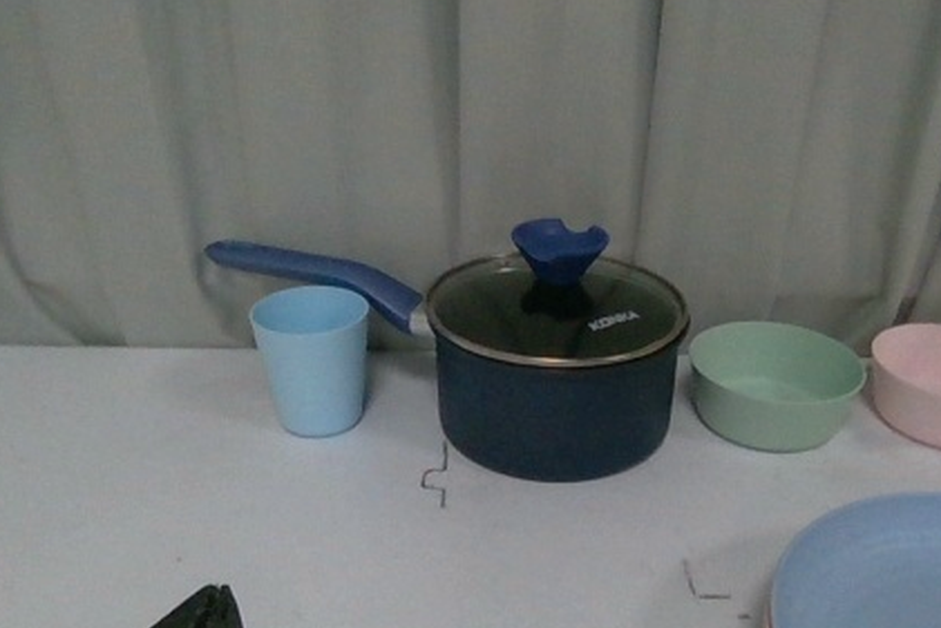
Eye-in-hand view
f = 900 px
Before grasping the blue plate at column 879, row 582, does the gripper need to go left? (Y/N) N
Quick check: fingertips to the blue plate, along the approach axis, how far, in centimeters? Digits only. 27.8
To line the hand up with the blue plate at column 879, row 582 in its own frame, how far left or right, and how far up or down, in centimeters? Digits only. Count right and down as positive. (18.8, 24.2)
